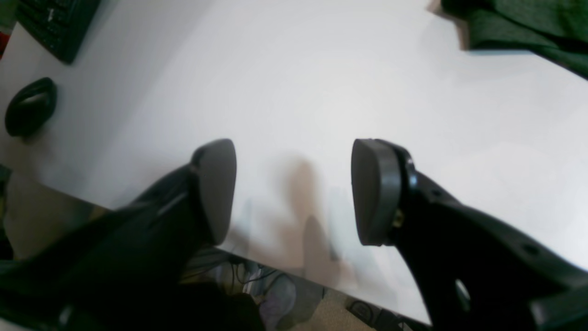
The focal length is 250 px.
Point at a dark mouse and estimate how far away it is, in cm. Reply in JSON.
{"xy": [30, 105], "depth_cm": 31.8}
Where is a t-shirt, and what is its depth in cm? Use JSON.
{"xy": [528, 28], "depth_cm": 13.8}
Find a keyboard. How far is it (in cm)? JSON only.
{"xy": [55, 23], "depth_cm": 33.0}
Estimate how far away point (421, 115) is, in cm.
15.3
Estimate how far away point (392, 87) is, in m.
0.16
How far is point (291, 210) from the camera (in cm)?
17.8
